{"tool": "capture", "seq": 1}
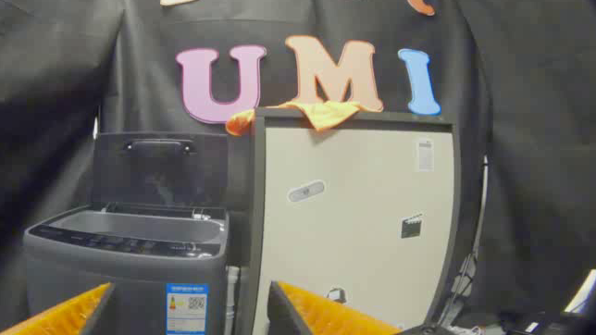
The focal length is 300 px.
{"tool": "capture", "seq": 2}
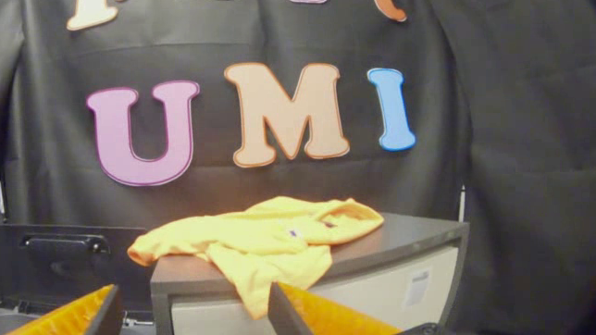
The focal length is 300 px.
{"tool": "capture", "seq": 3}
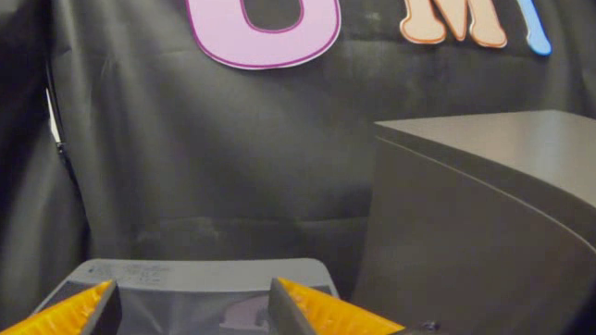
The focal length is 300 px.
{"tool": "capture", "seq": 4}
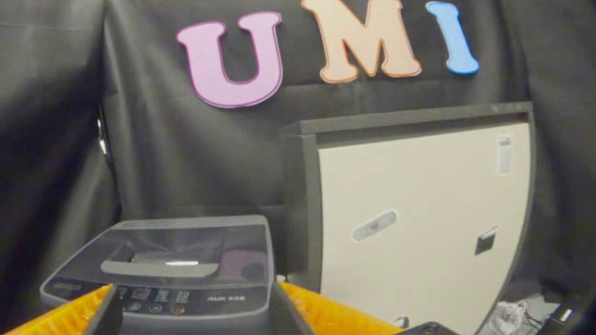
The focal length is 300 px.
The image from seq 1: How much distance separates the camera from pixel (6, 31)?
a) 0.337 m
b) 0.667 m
a)

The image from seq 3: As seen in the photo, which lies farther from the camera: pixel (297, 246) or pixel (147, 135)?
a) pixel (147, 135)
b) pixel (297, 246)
b)

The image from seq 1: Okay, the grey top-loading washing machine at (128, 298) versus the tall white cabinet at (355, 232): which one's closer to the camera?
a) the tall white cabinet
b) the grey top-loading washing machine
b)

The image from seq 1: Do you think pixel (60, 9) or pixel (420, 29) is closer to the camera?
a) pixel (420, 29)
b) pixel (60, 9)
b)

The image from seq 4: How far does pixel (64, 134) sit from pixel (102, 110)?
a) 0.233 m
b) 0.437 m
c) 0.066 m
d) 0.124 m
d)

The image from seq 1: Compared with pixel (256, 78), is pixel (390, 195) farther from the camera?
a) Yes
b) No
b)

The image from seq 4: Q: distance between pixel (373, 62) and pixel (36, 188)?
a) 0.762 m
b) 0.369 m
a)

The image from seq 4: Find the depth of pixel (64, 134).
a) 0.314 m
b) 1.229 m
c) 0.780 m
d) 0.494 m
d)

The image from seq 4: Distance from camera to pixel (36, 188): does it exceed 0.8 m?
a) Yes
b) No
b)

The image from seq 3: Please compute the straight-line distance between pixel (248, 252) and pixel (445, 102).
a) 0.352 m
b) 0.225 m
a)

